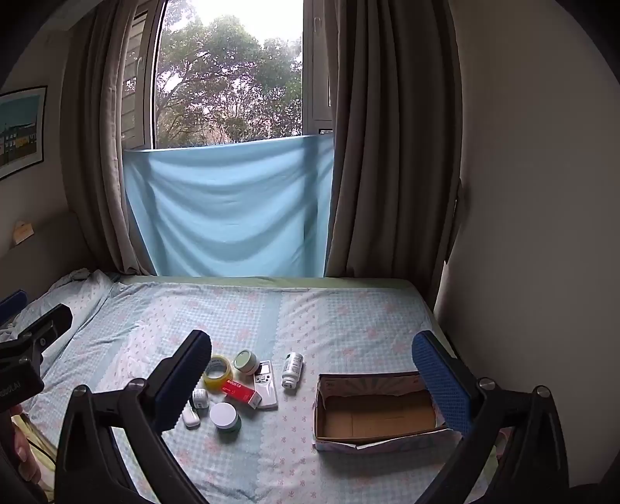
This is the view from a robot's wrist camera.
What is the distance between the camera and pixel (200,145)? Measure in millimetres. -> 1038 millimetres
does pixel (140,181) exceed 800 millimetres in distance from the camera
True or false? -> True
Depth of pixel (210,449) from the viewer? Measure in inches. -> 16.2 inches
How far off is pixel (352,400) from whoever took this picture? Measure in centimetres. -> 54.7 centimetres
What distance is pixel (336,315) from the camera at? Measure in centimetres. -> 85.4 centimetres
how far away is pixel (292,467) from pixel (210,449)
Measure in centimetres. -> 20.3 centimetres
